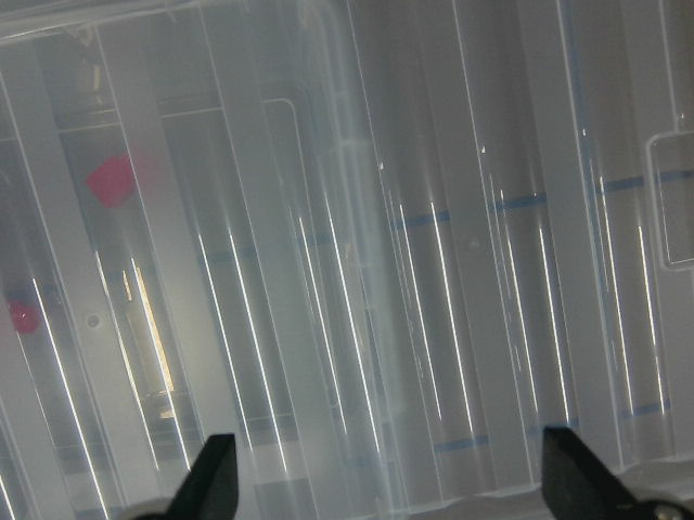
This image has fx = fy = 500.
How far is the point at (540, 399) from where the picture was taken? -> Close to 0.338 m.
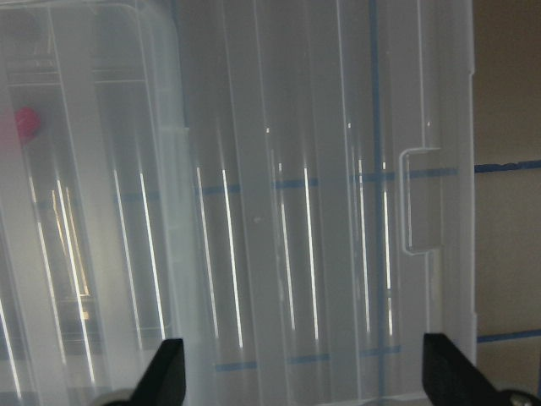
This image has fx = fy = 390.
How far is the point at (503, 271) from where the picture was taken? -> Close to 0.533 m.
